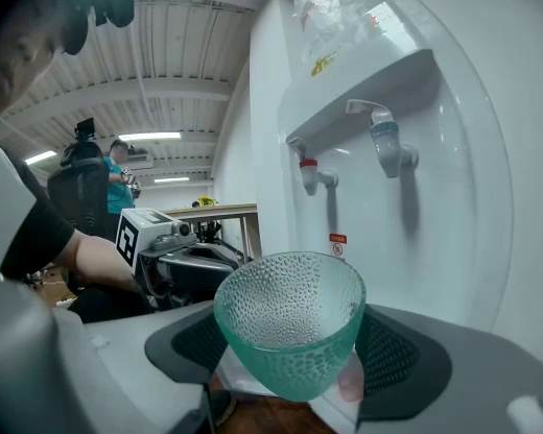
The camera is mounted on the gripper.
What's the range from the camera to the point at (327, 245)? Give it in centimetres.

24.4 cm.

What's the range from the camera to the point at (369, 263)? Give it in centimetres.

17.4 cm.

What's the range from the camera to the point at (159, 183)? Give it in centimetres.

462.4 cm.

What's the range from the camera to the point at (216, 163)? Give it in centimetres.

457.5 cm.

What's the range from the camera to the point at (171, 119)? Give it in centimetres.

287.4 cm.

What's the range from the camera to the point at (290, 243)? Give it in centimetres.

29.7 cm.

